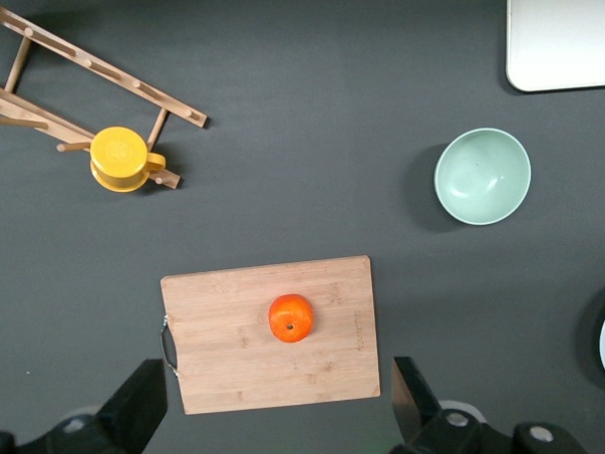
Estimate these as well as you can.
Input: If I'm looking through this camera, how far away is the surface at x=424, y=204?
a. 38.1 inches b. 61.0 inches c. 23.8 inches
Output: c
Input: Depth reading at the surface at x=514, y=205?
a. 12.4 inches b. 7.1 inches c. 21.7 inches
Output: c
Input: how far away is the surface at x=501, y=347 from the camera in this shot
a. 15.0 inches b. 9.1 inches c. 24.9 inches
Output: c
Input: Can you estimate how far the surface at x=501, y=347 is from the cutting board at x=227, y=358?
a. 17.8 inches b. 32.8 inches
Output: a
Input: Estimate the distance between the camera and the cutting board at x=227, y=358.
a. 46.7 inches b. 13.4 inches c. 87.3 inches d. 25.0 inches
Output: d
